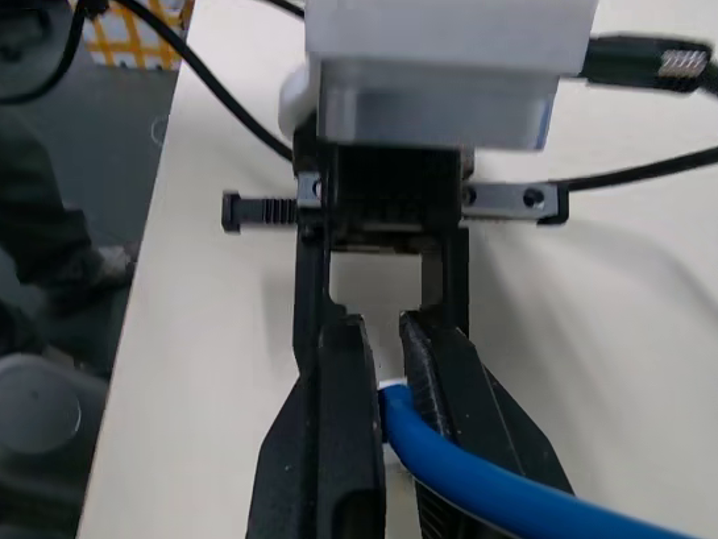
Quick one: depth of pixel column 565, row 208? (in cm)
~14.7 cm
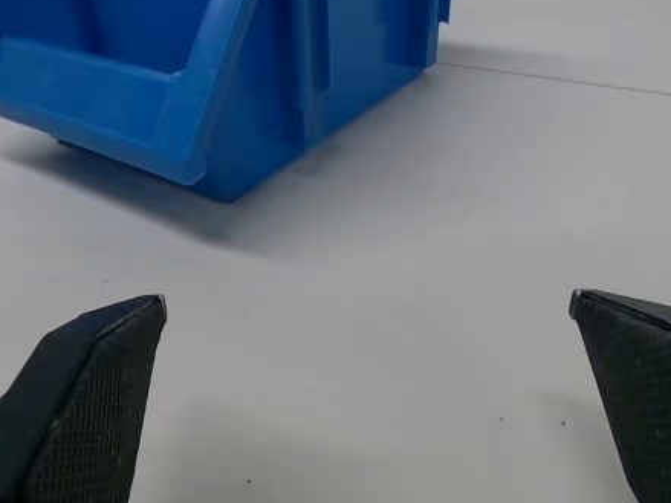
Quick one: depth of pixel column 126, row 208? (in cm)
~20.1 cm
